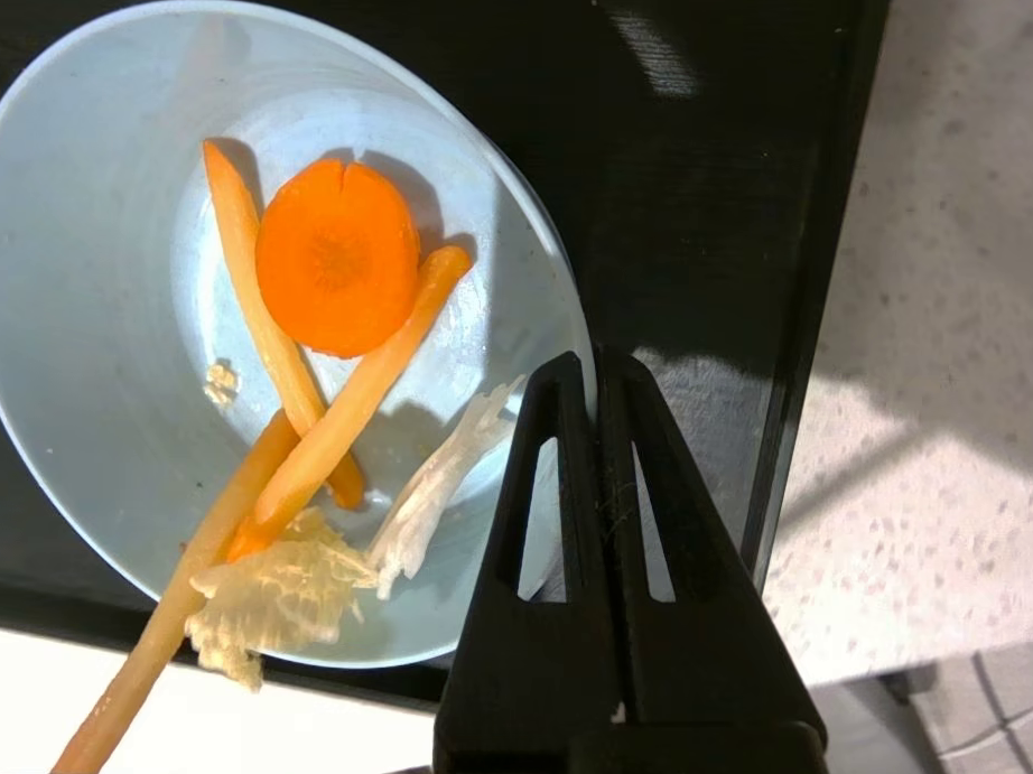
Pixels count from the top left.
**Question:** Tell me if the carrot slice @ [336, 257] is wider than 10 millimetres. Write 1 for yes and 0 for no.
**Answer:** 1

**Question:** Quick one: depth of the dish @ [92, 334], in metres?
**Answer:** 0.159 metres

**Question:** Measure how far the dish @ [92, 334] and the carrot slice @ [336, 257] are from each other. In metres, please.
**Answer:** 0.061 metres

